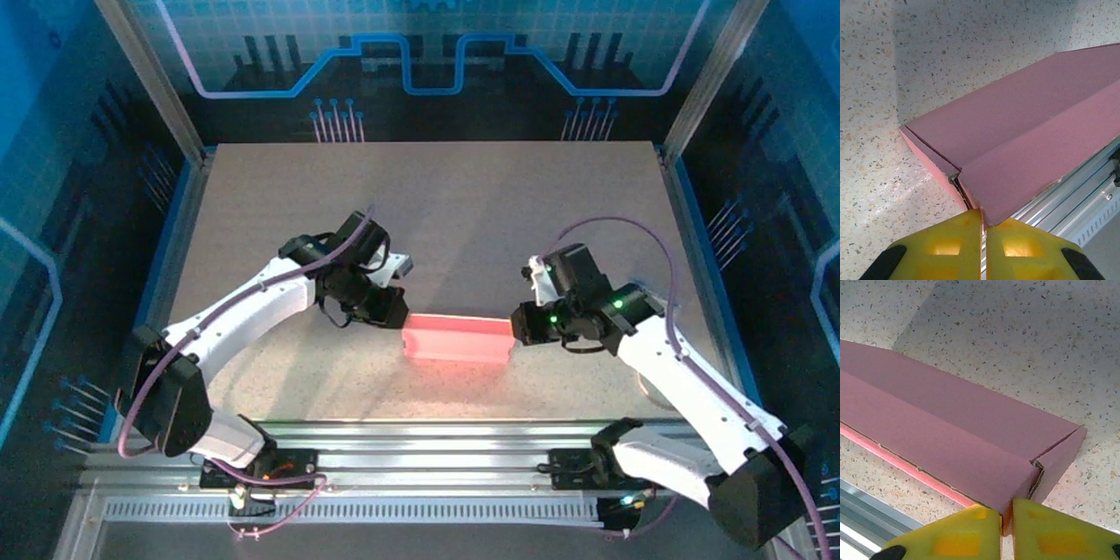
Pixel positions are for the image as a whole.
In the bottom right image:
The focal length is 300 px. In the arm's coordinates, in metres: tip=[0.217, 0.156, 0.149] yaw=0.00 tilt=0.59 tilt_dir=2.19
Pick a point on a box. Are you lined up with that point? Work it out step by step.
Box: at (912, 416)
Spot straight below the gripper: (1034, 489)
Gap right in the image ≈ -0.040 m
Gap up in the image ≈ 0.030 m
Image right, in the arm's axes = (cos(yaw), sin(yaw)) = (cos(0.00), sin(0.00)) = (1.000, 0.000)
Image up, in the arm's axes = (-sin(yaw), cos(yaw)) = (0.000, 1.000)
Move = gap right × image right + gap up × image up = -0.040 × (1.000, 0.000) + 0.030 × (0.000, 1.000) = (-0.040, 0.030) m
Target = tip + move = (0.217, 0.156) + (-0.040, 0.030) = (0.177, 0.186) m
Distance to move = √((-0.040)² + 0.030²) = 0.050 m
Lined up (within 0.02 m)? 0.050 ≥ 0.02, so no
